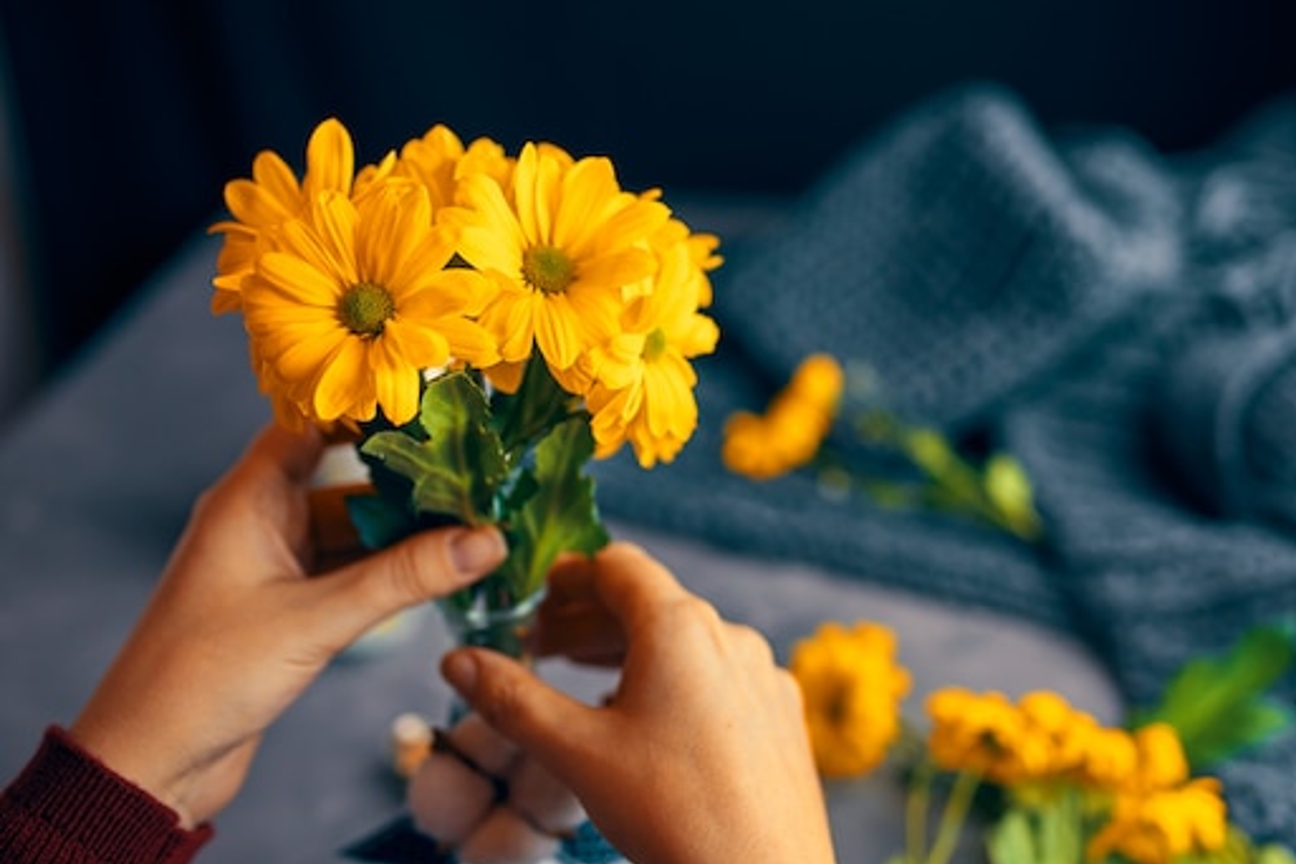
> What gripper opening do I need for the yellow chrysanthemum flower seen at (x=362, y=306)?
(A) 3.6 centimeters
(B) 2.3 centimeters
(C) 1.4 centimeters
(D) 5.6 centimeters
D
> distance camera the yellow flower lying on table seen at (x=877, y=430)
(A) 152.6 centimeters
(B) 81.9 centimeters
B
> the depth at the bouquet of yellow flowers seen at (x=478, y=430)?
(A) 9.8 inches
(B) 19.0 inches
B
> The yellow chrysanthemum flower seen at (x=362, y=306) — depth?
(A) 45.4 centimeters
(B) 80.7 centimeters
A
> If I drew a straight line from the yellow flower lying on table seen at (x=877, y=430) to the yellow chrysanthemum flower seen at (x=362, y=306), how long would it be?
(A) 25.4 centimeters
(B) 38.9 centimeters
B
